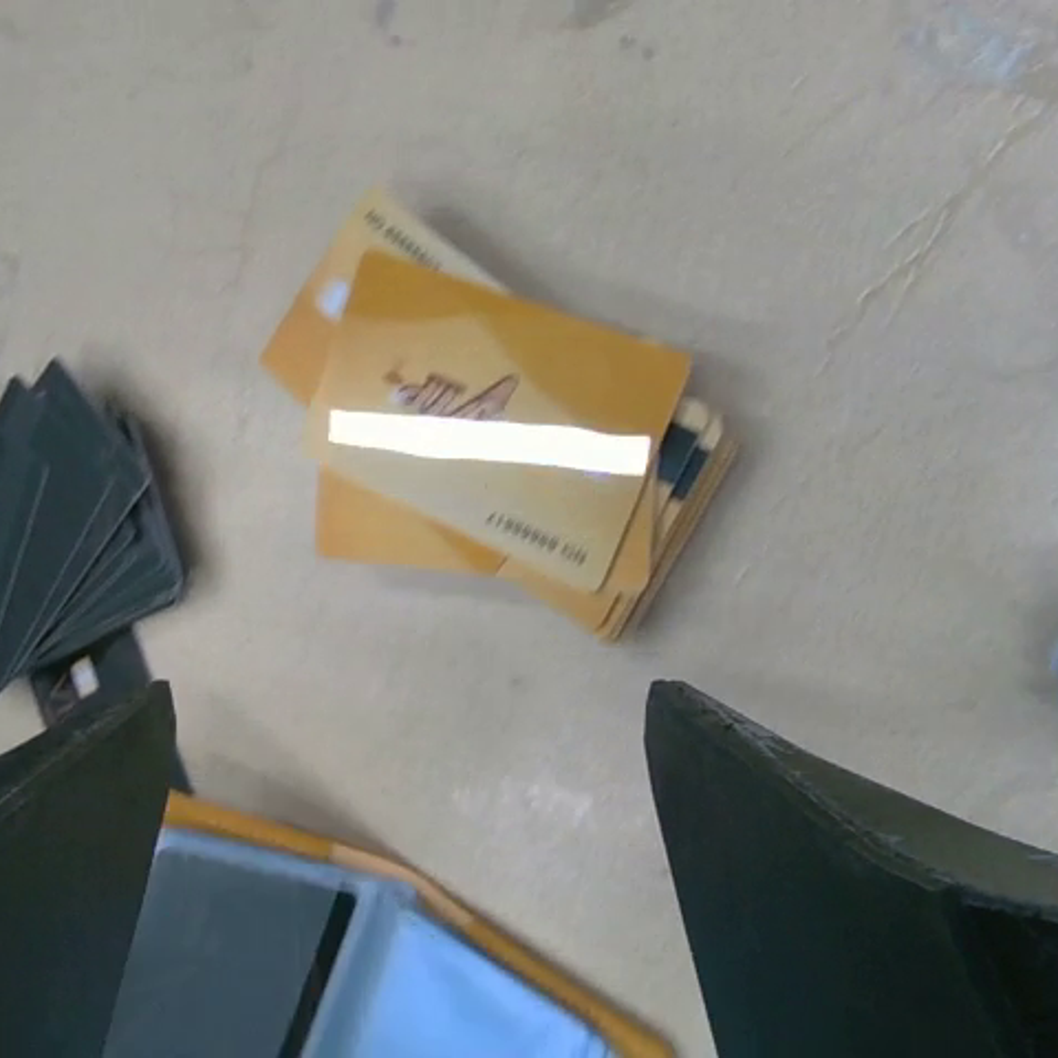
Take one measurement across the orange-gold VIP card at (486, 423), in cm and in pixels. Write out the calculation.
Real span ≈ 5.4 cm
Edge pixels: (452, 527), (528, 302)
Span in pixels = √((528 − 452)² + (527 − 302)²) = 237 px
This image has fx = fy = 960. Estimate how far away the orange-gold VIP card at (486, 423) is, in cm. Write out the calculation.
Depth = focal length × real span ÷ span in pixels = 960 × 5.4 ÷ 237 = 21.9 cm
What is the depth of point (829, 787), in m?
0.098
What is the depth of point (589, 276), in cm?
22.7
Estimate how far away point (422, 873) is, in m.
0.256
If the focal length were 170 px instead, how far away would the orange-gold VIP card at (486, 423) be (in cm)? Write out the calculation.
Depth = focal length × real span ÷ span in pixels = 170 × 5.4 ÷ 237 = 3.9 cm
